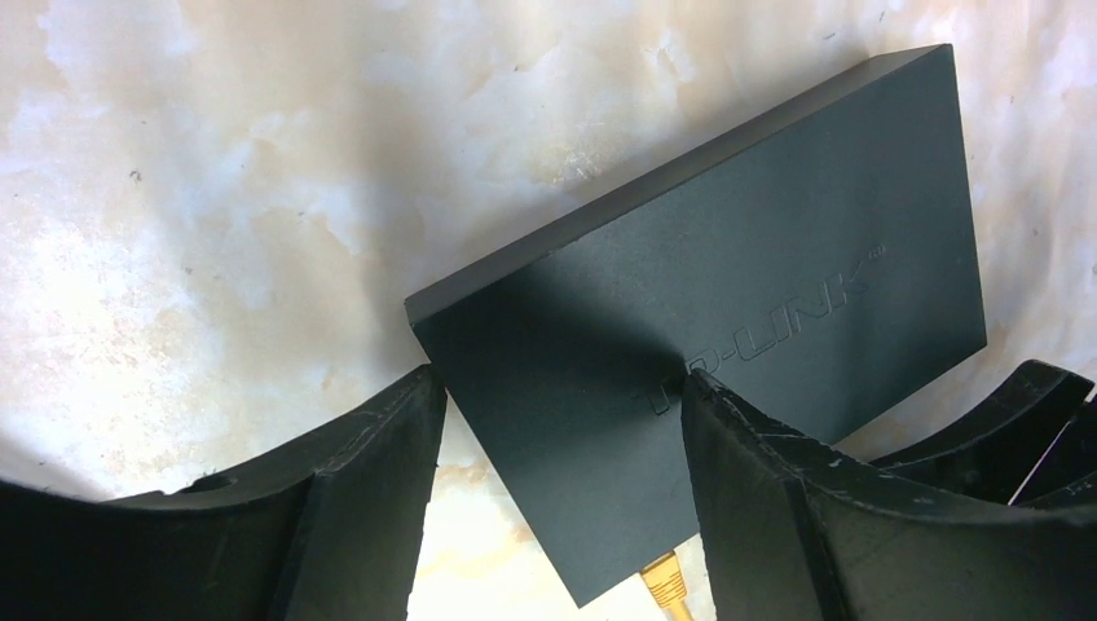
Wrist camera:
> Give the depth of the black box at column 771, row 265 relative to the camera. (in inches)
The depth is 5.9 inches.
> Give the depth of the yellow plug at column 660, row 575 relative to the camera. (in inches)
The depth is 7.1 inches.
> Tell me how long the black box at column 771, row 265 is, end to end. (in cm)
Probably 15.7 centimeters.
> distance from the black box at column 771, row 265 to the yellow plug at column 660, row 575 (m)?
0.105 meters
